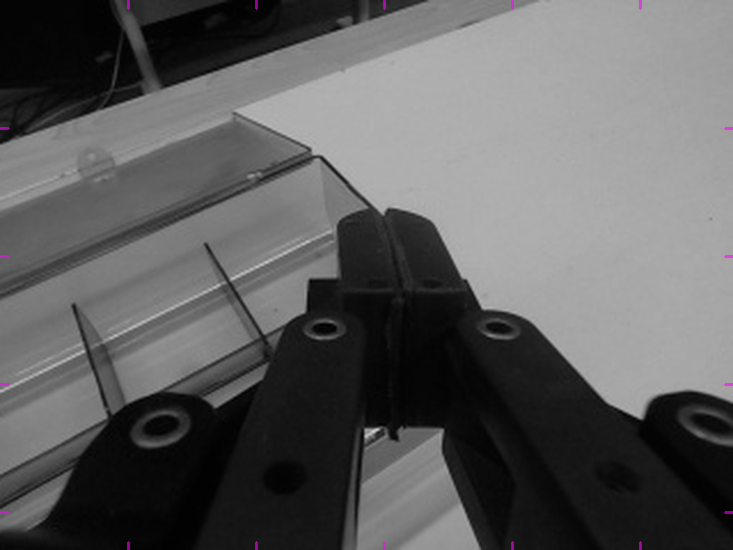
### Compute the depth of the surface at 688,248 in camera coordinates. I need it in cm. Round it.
24 cm

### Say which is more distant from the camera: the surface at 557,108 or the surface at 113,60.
The surface at 113,60

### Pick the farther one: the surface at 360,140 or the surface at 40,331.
The surface at 360,140

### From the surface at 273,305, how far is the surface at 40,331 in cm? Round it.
10 cm

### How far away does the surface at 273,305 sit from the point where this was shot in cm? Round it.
23 cm

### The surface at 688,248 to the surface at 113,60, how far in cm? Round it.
188 cm

